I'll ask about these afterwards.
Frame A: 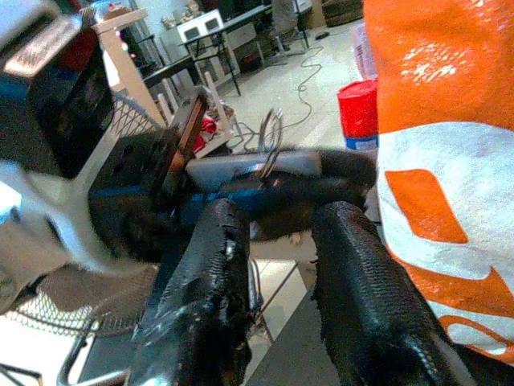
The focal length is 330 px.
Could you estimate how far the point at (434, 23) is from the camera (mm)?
Roughly 183 mm.
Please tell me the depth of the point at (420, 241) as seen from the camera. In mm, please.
Roughly 263 mm.
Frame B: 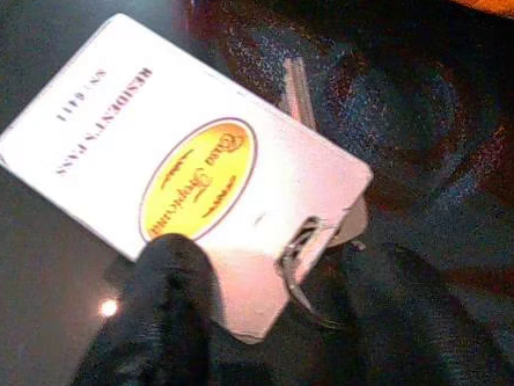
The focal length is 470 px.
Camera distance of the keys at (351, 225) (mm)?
Roughly 114 mm.
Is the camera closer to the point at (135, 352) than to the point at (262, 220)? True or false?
True.
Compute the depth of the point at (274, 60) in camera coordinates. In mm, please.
Roughly 135 mm.
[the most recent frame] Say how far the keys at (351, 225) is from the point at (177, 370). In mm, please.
Roughly 62 mm.
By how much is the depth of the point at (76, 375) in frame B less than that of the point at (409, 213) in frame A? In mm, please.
199 mm.
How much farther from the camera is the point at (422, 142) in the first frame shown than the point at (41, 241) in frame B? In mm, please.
110 mm.
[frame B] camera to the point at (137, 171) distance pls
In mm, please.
Roughly 121 mm.
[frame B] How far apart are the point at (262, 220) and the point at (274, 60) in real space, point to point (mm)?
Roughly 49 mm.
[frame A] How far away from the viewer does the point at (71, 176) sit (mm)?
Roughly 102 mm.
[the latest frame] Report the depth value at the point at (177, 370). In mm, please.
Roughly 65 mm.
